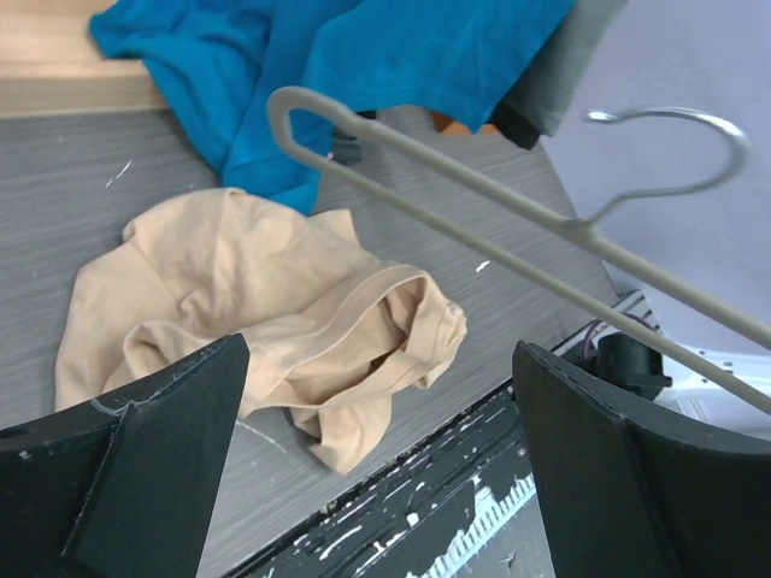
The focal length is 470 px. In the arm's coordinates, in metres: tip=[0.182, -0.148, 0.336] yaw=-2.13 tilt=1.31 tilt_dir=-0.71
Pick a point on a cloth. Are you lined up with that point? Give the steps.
Cloth: pixel (343, 328)
Going straight down, the gripper lands at: (197, 430)
Error right in the picture ≈ 0.081 m
Error up in the picture ≈ 0.073 m
Picture right, in the arm's axes = (cos(yaw), sin(yaw)) = (cos(-2.13), sin(-2.13)) = (-0.531, -0.848)
Picture up, in the arm's axes = (-sin(yaw), cos(yaw)) = (0.848, -0.531)
Move = error right * picture right + error up * picture up = 0.081 * (-0.531, -0.848) + 0.073 * (0.848, -0.531) = (0.019, -0.107) m
New position = tip + move = (0.182, -0.148) + (0.019, -0.107) = (0.201, -0.255) m
Distance to move = sqrt(0.019^2 + (-0.107)^2) = 0.109 m
Lined up (within 0.02 m)? 0.109 >= 0.02, so no
